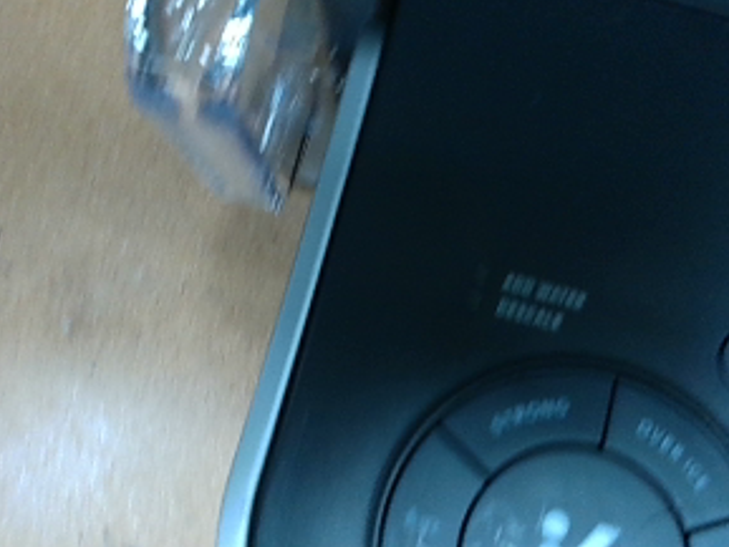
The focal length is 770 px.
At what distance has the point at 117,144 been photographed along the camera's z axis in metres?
0.453

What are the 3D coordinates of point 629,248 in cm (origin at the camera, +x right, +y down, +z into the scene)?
(4.8, -0.5, 13.9)

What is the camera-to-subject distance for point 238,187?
27.0 centimetres

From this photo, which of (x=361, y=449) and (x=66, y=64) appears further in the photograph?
(x=66, y=64)

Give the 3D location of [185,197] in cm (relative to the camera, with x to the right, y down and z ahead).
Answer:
(-10.3, -4.4, 45.0)

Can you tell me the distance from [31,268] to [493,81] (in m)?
0.369

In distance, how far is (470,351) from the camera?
0.446 feet

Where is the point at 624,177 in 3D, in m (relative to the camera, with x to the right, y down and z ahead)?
(0.048, -0.018, 0.141)

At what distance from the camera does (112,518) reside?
429mm

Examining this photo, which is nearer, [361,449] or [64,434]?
[361,449]

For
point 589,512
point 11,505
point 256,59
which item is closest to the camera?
point 589,512

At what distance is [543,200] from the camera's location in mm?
140

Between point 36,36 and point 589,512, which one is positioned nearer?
point 589,512

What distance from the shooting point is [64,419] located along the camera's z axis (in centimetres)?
43.4

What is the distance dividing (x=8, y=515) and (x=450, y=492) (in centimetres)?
37.2

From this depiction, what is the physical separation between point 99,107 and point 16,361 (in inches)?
5.97

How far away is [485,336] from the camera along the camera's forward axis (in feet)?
0.448

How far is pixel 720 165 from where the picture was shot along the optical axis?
14.1cm

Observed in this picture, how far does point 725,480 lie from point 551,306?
0.137 feet

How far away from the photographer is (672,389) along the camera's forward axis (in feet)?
0.444

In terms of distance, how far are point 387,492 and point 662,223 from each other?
69 mm

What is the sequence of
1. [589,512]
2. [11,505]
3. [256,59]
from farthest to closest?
[11,505] > [256,59] > [589,512]
